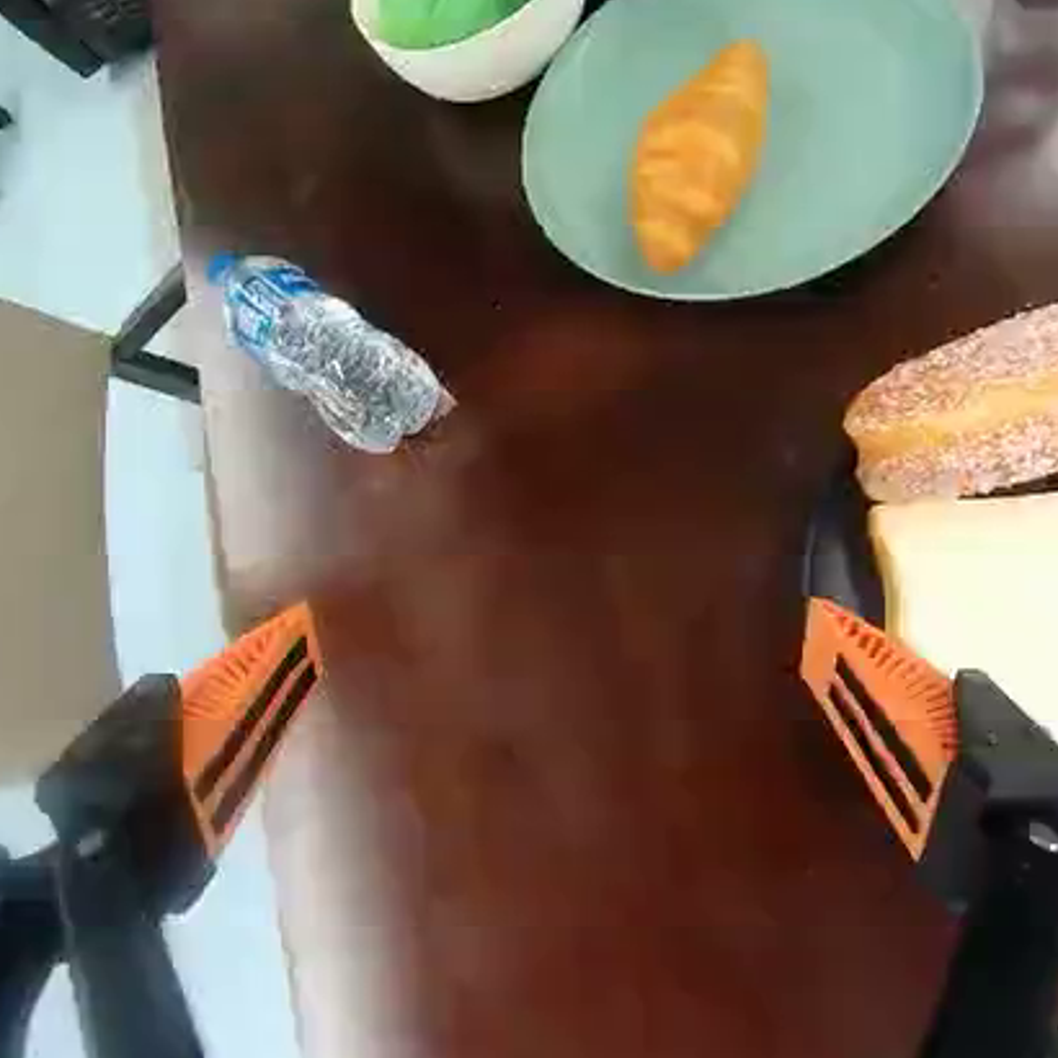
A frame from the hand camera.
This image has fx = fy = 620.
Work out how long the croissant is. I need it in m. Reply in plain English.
In the real world, the longest dimension of the croissant is about 0.136 m.
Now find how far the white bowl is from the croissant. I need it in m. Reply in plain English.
The segment joining the croissant and the white bowl has a length of 0.165 m.
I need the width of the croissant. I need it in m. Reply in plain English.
The true width of the croissant is 0.066 m.
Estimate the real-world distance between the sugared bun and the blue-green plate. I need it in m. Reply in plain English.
Taking depth into account, the sugared bun and the blue-green plate are 0.239 m apart.
